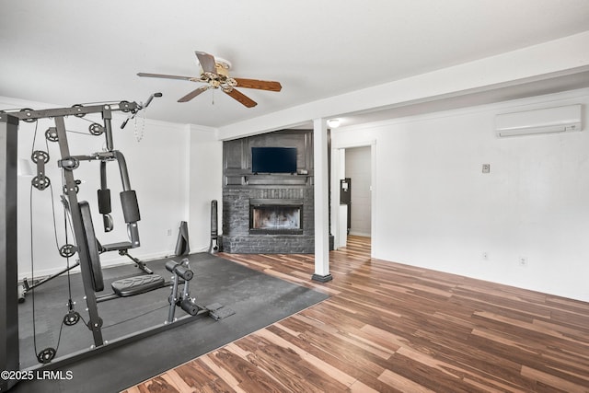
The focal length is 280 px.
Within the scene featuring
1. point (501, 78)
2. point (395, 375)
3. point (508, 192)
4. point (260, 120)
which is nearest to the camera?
point (395, 375)

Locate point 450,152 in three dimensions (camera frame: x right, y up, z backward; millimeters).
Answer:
(2394, 678, -4297)

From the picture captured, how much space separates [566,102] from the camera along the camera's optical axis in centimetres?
336

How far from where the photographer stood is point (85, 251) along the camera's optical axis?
214cm

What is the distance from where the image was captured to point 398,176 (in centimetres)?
488

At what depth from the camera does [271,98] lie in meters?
3.80

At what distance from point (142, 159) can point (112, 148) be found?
297cm

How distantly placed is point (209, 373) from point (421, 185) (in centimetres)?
403

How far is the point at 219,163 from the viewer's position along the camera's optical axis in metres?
5.91

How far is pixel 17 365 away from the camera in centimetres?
190

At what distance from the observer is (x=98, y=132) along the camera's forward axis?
2.24m

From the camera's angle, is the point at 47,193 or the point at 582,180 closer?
the point at 582,180

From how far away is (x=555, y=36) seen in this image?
2238 mm

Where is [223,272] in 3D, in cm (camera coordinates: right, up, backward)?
(-109, -117, -430)

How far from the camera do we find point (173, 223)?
5.41 m

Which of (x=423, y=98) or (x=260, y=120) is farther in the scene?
(x=260, y=120)

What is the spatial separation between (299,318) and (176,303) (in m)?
1.23

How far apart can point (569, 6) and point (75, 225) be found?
3.81 m

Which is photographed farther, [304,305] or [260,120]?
[260,120]

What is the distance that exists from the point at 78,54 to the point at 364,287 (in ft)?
13.0

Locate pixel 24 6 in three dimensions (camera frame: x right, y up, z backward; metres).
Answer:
(-1.80, 1.26, -1.87)

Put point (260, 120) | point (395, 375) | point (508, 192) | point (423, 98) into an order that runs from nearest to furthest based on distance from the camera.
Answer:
point (395, 375), point (423, 98), point (508, 192), point (260, 120)

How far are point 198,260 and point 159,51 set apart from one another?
3599 mm
